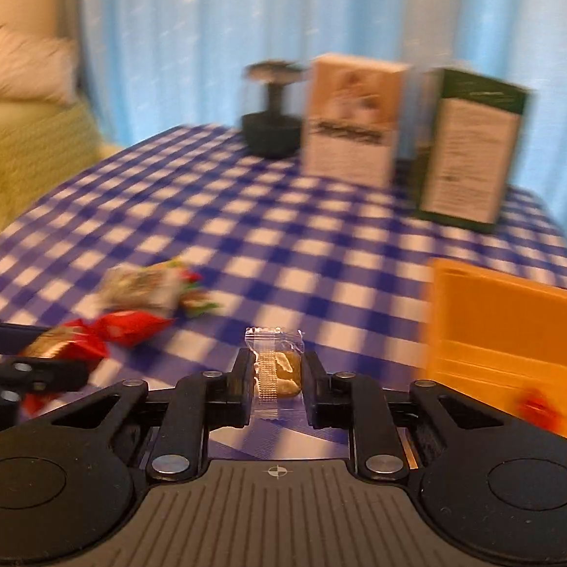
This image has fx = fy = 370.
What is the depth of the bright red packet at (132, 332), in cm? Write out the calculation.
Physical size ≈ 2.8 cm
Edges: (132, 310), (133, 346)
Size in pixels = √((133 − 132)² + (346 − 310)²) = 36 px
Distance from the camera = focal length × physical size ÷ size in pixels = 370 × 2.8 ÷ 36 = 28.8 cm
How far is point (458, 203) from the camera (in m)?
0.430
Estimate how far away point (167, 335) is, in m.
0.296
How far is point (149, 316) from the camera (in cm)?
27.8
